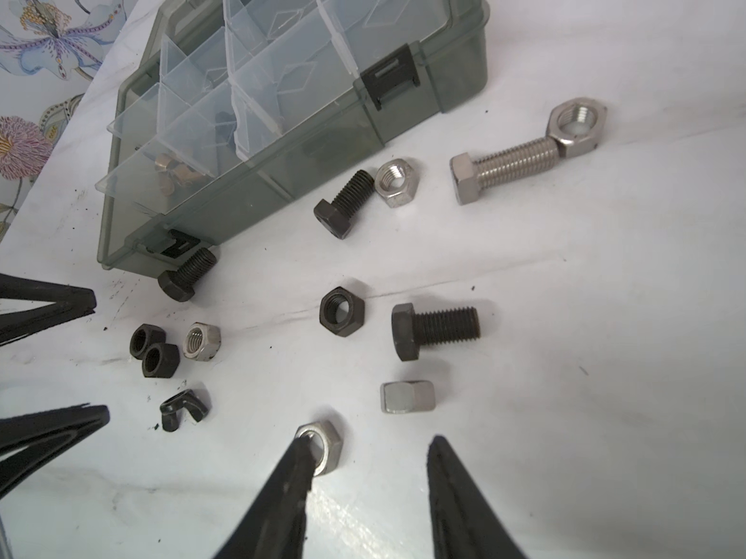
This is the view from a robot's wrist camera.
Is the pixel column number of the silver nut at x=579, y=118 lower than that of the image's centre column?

No.

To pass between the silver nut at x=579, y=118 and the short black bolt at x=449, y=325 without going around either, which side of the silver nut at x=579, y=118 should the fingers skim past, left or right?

Left.

